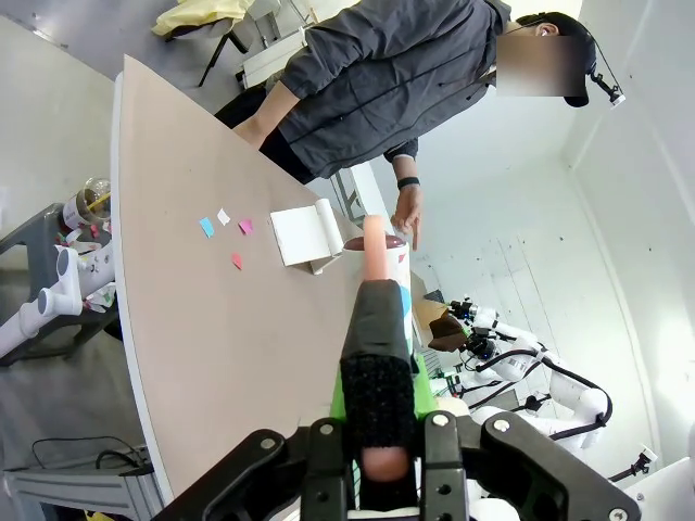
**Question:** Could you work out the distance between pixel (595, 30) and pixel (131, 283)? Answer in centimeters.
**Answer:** around 307.3 centimetres

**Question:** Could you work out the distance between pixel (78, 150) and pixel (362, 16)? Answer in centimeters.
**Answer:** around 115.6 centimetres

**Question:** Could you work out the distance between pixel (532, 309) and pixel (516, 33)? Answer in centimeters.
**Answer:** around 355.1 centimetres

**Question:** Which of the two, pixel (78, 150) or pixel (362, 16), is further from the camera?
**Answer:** pixel (78, 150)

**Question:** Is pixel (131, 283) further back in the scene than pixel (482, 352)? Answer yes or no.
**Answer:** no

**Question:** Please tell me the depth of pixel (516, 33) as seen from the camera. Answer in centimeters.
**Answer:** around 80.0 centimetres

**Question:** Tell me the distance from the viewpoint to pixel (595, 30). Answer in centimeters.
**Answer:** around 198.5 centimetres

